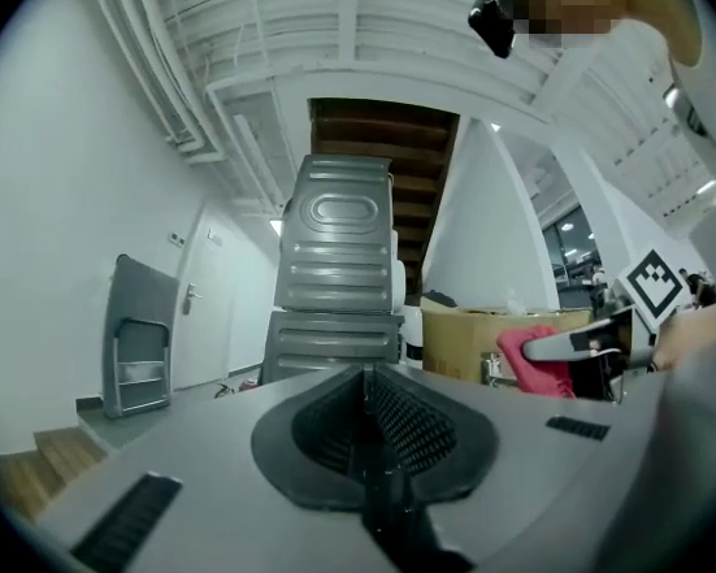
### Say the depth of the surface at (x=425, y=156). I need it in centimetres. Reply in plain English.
Maybe 150 cm.

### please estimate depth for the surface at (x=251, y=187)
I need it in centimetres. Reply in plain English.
Maybe 208 cm.

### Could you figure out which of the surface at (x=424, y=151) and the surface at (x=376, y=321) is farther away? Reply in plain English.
That's the surface at (x=424, y=151).

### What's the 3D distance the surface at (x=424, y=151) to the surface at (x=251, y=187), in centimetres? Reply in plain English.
The distance is about 202 cm.

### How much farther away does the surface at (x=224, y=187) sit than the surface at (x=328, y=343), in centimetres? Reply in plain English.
Estimated 137 cm.

